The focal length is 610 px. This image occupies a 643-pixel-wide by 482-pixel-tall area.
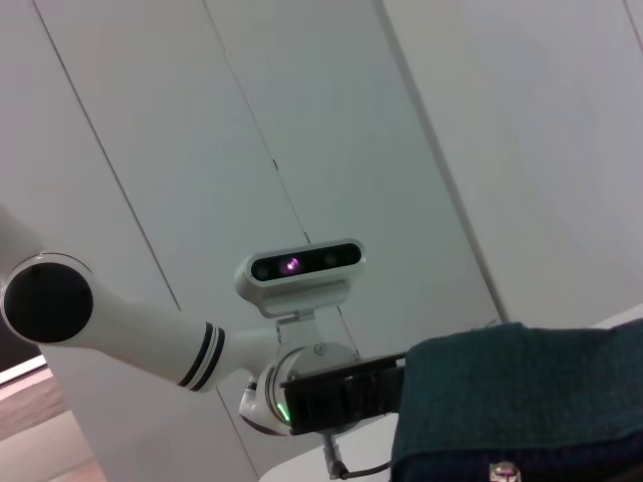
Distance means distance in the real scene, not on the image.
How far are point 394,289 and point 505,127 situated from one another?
1.962 feet

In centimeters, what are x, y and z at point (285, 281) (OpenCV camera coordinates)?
(-2.9, 2.6, 42.0)

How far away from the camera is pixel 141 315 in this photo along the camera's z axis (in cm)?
48.4

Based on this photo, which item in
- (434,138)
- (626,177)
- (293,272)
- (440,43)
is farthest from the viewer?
(434,138)

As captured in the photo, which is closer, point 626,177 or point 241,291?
point 241,291

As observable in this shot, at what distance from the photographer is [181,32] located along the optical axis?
1.476m

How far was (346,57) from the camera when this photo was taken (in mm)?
1480

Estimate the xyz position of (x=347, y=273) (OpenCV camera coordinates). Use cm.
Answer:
(1.4, 2.2, 43.4)

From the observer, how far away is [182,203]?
4.959ft

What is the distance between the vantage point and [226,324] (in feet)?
5.053

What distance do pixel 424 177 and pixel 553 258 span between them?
49.0cm

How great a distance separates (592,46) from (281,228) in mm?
923

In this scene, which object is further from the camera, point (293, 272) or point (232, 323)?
point (232, 323)

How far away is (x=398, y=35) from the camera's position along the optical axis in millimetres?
1411

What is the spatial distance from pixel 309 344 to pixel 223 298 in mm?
1136

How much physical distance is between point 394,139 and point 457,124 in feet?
0.831

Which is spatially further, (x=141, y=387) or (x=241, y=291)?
(x=141, y=387)

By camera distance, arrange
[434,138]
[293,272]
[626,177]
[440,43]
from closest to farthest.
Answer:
1. [293,272]
2. [626,177]
3. [440,43]
4. [434,138]

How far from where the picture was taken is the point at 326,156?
150.4 cm

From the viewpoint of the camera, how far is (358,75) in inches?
58.43

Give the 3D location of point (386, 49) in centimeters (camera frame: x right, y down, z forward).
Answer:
(14.1, -47.0, 147.7)

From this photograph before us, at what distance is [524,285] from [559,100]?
0.535 m

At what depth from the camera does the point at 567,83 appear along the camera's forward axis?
2.647ft
